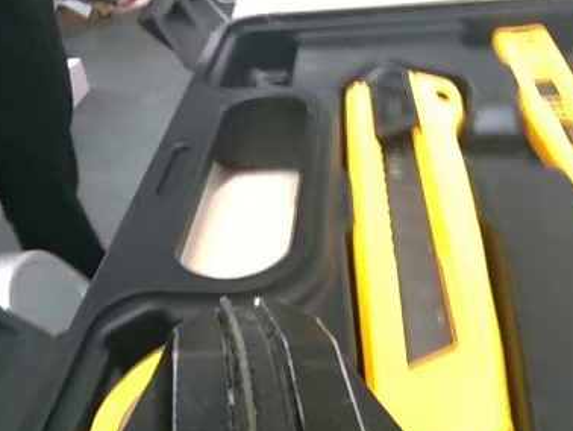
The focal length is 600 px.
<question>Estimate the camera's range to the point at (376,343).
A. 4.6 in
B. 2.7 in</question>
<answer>A.</answer>
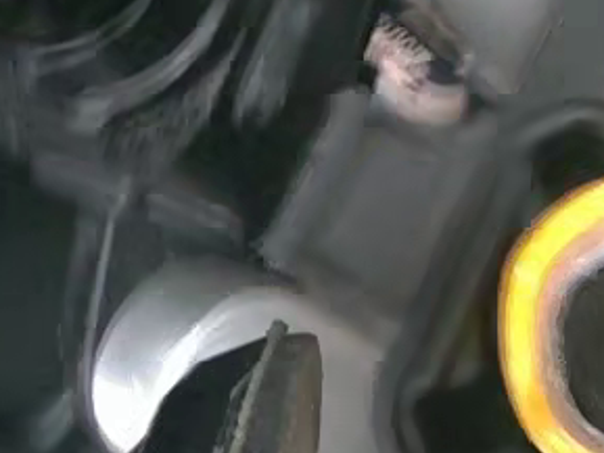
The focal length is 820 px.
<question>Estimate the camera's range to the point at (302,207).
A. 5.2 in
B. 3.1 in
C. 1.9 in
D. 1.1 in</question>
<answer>A.</answer>
